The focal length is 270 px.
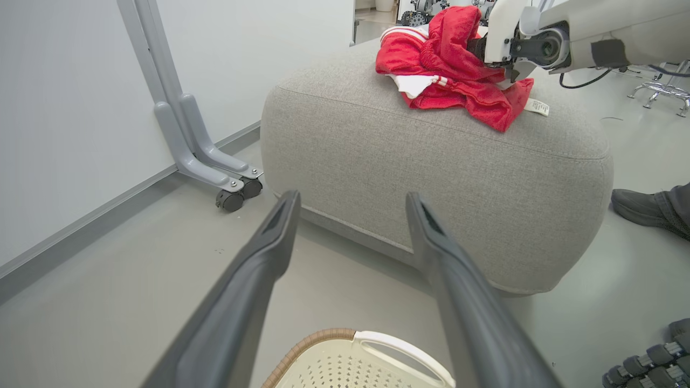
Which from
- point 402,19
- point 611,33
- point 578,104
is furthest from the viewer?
point 402,19

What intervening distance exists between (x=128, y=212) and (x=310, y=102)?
1.850ft

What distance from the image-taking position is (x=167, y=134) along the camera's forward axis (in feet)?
2.058

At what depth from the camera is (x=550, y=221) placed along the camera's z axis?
32.3 cm

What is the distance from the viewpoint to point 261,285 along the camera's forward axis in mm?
69

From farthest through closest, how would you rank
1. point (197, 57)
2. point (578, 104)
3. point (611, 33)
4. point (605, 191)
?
point (197, 57), point (578, 104), point (605, 191), point (611, 33)

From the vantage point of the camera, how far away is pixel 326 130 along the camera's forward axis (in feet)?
1.336

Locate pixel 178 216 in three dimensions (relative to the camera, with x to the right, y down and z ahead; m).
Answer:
(-0.411, 0.077, 0.635)

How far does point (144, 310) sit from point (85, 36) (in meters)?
0.502

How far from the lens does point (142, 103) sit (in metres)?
0.562

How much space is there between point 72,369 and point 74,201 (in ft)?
0.996

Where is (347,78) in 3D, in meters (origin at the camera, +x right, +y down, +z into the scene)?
(0.002, -0.170, 0.423)

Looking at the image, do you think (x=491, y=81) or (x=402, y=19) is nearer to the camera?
(x=491, y=81)

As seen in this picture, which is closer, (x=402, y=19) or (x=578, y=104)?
(x=578, y=104)

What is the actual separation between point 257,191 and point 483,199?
1.810ft

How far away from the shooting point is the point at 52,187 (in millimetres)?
456

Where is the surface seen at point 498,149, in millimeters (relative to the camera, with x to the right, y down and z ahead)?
(188, -44, 325)

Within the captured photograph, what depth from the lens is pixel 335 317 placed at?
471 millimetres

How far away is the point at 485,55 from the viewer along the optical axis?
312 millimetres

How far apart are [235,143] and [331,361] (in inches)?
28.64

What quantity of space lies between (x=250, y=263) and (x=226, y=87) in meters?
0.806

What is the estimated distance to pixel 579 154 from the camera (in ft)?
1.008
